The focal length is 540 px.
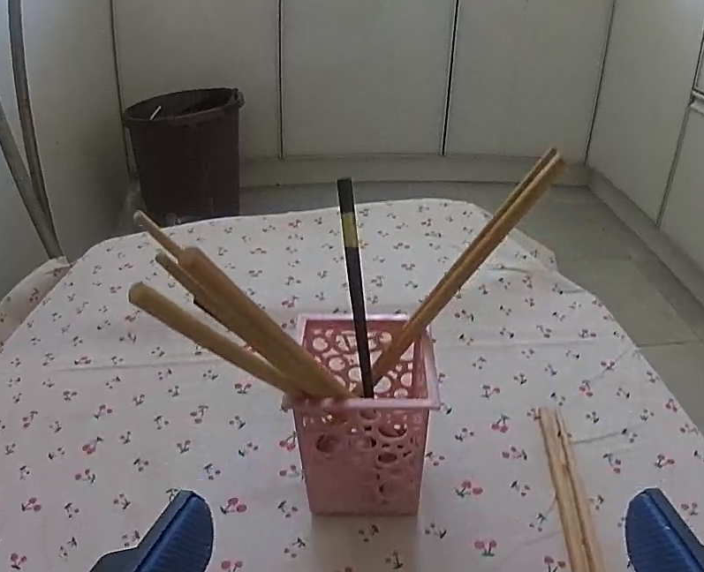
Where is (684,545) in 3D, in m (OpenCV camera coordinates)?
(0.060, 0.047, 0.078)

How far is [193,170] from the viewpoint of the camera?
1.052 meters

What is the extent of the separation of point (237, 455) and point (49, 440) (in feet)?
0.523

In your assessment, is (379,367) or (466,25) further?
(466,25)

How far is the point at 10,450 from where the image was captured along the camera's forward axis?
357 millimetres

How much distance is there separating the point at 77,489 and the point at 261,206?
1032mm

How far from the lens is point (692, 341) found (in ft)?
2.876

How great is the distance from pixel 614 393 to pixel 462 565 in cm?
20.7

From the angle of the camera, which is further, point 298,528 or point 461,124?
point 461,124

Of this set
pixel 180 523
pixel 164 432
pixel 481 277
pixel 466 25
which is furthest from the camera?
pixel 466 25

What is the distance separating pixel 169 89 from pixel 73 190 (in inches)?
15.12

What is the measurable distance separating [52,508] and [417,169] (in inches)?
48.76

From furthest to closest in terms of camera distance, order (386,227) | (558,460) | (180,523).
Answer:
(386,227), (558,460), (180,523)

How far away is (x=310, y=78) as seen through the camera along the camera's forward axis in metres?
1.242

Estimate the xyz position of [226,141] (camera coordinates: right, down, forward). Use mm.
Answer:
(-261, -299, 1078)

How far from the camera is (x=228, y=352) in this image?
0.213 meters

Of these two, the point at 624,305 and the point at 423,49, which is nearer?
the point at 624,305

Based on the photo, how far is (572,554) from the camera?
281 millimetres

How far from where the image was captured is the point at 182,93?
1.177 meters

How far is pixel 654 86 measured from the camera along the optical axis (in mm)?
1028

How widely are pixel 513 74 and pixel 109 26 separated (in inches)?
39.04

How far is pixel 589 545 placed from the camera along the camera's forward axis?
28.4 cm

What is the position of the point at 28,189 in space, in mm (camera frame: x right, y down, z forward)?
(-416, -133, 604)
